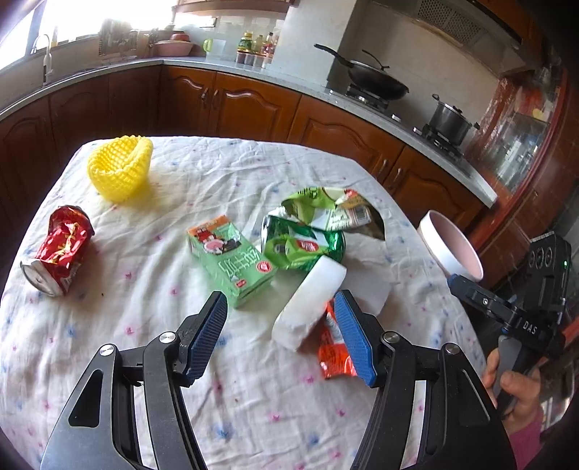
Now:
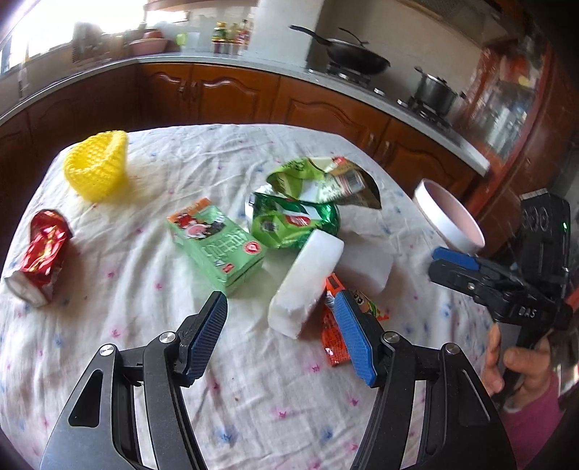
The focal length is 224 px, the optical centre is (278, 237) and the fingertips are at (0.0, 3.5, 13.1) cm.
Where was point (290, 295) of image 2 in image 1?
[294, 313]
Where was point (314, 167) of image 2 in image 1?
[326, 196]
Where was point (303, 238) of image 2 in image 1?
[310, 262]
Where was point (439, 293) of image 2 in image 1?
[432, 322]
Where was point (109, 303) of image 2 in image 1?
[125, 303]
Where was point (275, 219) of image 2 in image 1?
[286, 242]
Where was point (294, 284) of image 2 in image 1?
[298, 304]
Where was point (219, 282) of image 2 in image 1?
[232, 295]
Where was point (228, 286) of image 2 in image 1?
[239, 300]
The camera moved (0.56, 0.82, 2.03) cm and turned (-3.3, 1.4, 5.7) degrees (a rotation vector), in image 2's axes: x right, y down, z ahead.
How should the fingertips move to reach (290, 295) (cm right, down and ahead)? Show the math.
Match in image 1: (294, 313)
Lens distortion: small
With the camera's turn undone = (294, 313) rotated by (3.3, -1.4, -5.7) degrees = (295, 297)
Disparity in x = 295 - 290 = 5 px, too small to triangulate
Depth ~ 14.4 cm
Right of the camera = (x - centre x) * depth / focal length = (290 - 278) * 14.4 / 224 = 0.8 cm
Down from the camera = (y - centre y) * depth / focal length = (295 - 237) * 14.4 / 224 = 3.7 cm
From the fingertips = (right, down, depth) - fingertips = (0.8, 3.7, 14.4) - (0.0, 3.5, 13.1) = (0.8, 0.2, 1.3) cm
Between the fingers? maybe
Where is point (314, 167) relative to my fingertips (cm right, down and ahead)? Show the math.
Match in image 1: (326, 196)
Lens distortion: too large to triangulate
Depth ~ 22.2 cm
Right of the camera ~ 3.7 cm
Down from the camera ~ -7.3 cm
From the fingertips = (right, down, depth) - fingertips = (3.7, -7.3, 22.2) - (0.0, 3.5, 13.1) = (3.7, -10.8, 9.1) cm
Between the fingers? no
